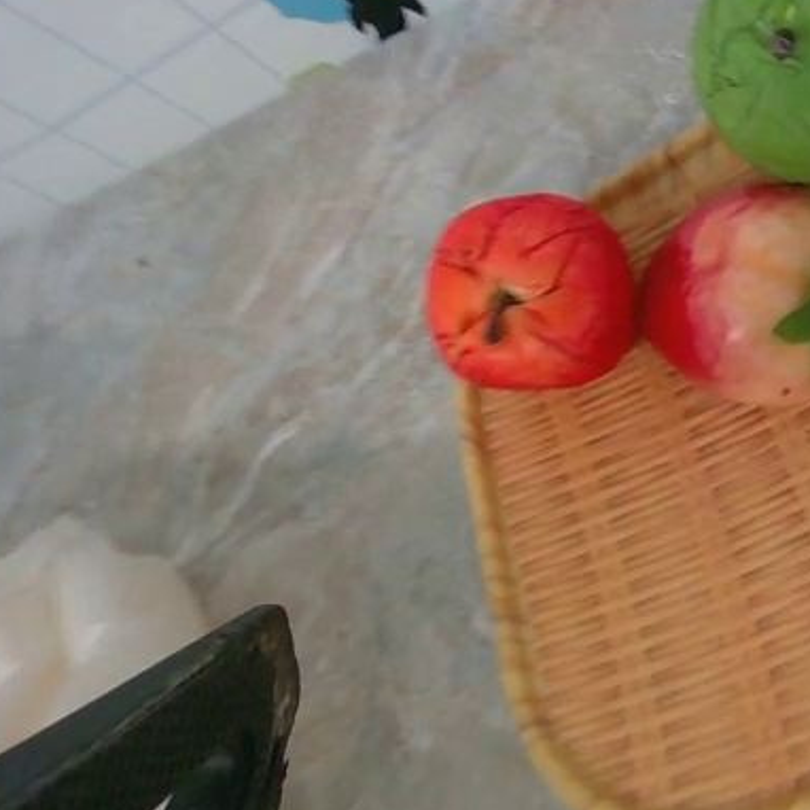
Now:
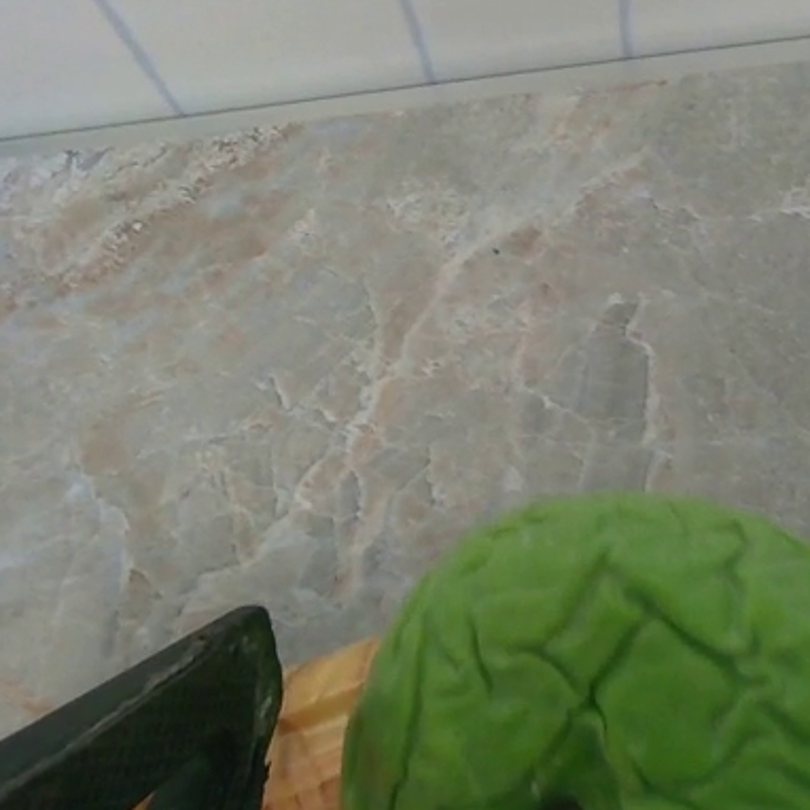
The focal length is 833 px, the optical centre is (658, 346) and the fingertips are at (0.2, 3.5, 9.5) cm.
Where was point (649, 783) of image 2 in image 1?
out of view
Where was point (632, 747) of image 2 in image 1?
out of view
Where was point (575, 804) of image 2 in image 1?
[790, 30]
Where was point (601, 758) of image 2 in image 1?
out of view
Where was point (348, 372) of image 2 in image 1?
[687, 30]
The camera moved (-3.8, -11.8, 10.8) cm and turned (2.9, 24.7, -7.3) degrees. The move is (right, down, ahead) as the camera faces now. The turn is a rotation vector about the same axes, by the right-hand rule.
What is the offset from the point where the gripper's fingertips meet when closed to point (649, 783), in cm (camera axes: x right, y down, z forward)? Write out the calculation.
In image 1: out of view, so can't triangulate
Depth ≈ 8.1 cm
Right of the camera = (x - centre x) · depth / focal length = (649 - 658) · 8.1 / 833 = -0.1 cm
Down from the camera = (y - centre y) · depth / focal length = (783 - 346) · 8.1 / 833 = 4.2 cm
From the fingertips = (right, down, depth) - fingertips = (-0.1, 4.2, 8.1) - (0.2, 3.5, 9.5) = (-0.3, 0.7, -1.4) cm
Would the fingertips close on that exact spot? yes
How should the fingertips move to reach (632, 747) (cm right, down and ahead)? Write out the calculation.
In image 1: out of view, so can't triangulate
Depth ≈ 8.2 cm
Right of the camera = (x - centre x) · depth / focal length = (632 - 658) · 8.2 / 833 = -0.3 cm
Down from the camera = (y - centre y) · depth / focal length = (747 - 346) · 8.2 / 833 = 3.9 cm
From the fingertips = (right, down, depth) - fingertips = (-0.3, 3.9, 8.2) - (0.2, 3.5, 9.5) = (-0.5, 0.4, -1.3) cm
Would the fingertips close on that exact spot? yes
